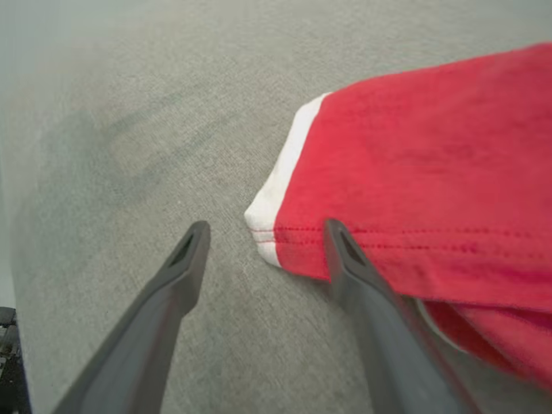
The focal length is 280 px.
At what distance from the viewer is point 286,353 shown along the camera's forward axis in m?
0.11

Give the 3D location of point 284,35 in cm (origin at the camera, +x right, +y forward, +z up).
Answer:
(0.8, 25.8, 15.7)

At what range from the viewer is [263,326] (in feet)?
0.39

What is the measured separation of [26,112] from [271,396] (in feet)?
0.97

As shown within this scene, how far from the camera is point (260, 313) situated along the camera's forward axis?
120 mm

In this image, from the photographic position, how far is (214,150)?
176 mm

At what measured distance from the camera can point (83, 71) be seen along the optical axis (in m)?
0.25

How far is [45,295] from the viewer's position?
0.14 m

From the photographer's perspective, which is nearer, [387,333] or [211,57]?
[387,333]

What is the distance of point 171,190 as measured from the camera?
0.530ft

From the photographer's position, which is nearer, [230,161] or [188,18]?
[230,161]

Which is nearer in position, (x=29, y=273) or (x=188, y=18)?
(x=29, y=273)

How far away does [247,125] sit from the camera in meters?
0.19

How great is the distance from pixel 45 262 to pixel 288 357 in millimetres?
143

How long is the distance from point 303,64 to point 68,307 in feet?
0.75

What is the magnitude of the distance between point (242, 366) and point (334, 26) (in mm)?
290

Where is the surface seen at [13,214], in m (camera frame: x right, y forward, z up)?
(-0.176, 0.172, -0.005)

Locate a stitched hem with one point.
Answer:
(376, 236)
